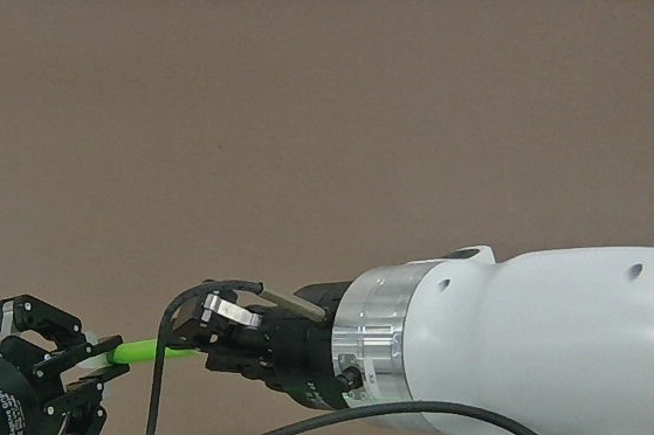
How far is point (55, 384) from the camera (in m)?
0.55
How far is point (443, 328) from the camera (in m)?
0.37
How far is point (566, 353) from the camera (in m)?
0.32
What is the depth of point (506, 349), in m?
0.34
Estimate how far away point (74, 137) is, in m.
0.90
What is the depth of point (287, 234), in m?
0.90
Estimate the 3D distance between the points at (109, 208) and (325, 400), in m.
0.50
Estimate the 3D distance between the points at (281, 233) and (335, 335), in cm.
48.3
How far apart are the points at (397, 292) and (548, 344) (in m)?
0.09
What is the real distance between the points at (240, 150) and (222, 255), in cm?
12.3
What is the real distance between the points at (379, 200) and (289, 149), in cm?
11.7
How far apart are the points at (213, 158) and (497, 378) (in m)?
0.60
